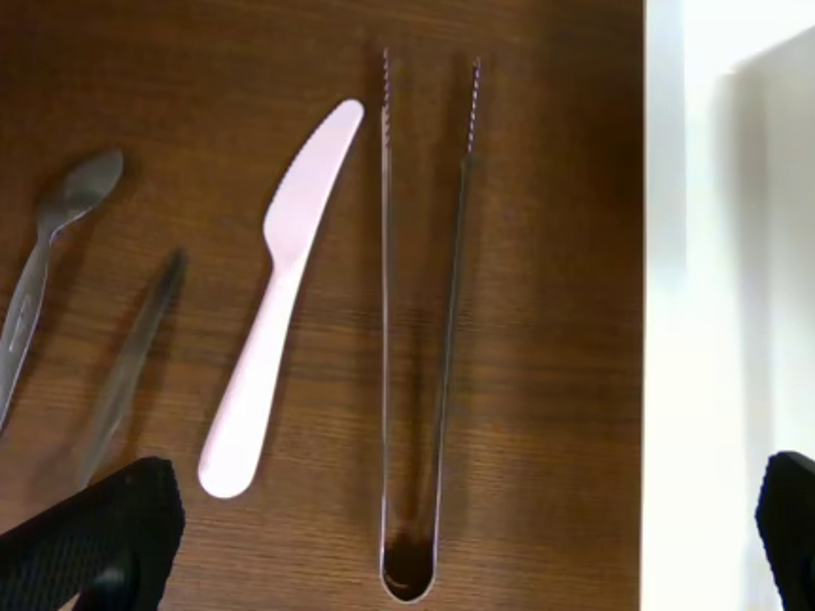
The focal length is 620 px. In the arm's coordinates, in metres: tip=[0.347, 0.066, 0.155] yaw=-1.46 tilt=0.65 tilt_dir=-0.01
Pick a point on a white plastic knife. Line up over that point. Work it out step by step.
White plastic knife: pixel (275, 330)
Spot straight below the gripper: (434, 426)
Offset right in the image ~ -0.066 m
Offset up in the image ~ 0.039 m
Image right, in the arm's axes = (cos(yaw), sin(yaw)) = (cos(-1.46), sin(-1.46)) = (0.111, -0.994)
Image up, in the arm's axes = (-sin(yaw), cos(yaw)) = (0.994, 0.111)
Move = offset right * image right + offset up * image up = -0.066 * (0.111, -0.994) + 0.039 * (0.994, 0.111) = (0.031, 0.070) m
New position = tip + move = (0.347, 0.066) + (0.031, 0.070) = (0.378, 0.136) m
Length of the move = sqrt(0.031**2 + 0.070**2) = 0.077 m
Already lined up (within 0.02 m)? 0.077 >= 0.02, so no
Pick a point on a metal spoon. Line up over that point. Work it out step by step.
Metal spoon: pixel (34, 286)
Spot straight below the gripper: (434, 426)
Offset right in the image ~ -0.163 m
Offset up in the image ~ 0.053 m
Image right, in the arm's axes = (cos(yaw), sin(yaw)) = (cos(-1.46), sin(-1.46)) = (0.111, -0.994)
Image up, in the arm's axes = (-sin(yaw), cos(yaw)) = (0.994, 0.111)
Move = offset right * image right + offset up * image up = -0.163 * (0.111, -0.994) + 0.053 * (0.994, 0.111) = (0.035, 0.168) m
New position = tip + move = (0.347, 0.066) + (0.035, 0.168) = (0.382, 0.234) m
Length of the move = sqrt(0.035**2 + 0.168**2) = 0.172 m
Already lined up (within 0.02 m)? 0.172 >= 0.02, so no
